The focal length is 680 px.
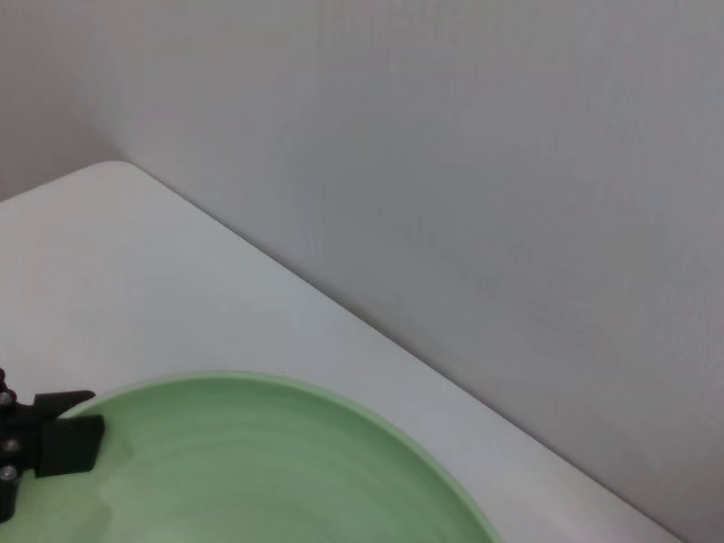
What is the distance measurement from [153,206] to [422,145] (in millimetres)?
315

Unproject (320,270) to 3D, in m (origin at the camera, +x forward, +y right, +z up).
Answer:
(0.544, -0.039, 0.002)

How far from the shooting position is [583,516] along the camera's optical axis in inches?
17.19

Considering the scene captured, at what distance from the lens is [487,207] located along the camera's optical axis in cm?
40.1

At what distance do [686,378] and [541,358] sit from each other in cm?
8.8

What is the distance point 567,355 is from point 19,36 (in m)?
0.563

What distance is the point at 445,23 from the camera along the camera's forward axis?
1.153 feet

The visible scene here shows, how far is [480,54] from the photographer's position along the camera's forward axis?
13.74 inches

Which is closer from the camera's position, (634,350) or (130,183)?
(634,350)

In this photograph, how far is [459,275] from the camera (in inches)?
17.53

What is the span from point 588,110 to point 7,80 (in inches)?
24.42

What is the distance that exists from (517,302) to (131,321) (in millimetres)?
285

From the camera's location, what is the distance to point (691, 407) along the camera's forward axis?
386 mm

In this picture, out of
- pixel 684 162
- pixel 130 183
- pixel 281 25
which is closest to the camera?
pixel 684 162

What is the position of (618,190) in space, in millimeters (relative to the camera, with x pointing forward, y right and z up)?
(342, 123, 41)

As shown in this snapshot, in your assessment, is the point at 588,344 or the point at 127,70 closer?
the point at 588,344

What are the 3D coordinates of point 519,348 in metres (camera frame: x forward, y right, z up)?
(0.448, 0.098, -0.050)

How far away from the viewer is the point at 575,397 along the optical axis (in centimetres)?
43.9

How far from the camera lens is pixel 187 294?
541 mm

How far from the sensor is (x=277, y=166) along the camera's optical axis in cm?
50.6

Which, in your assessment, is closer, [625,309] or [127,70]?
[625,309]

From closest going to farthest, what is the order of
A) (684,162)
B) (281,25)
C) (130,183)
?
(684,162)
(281,25)
(130,183)
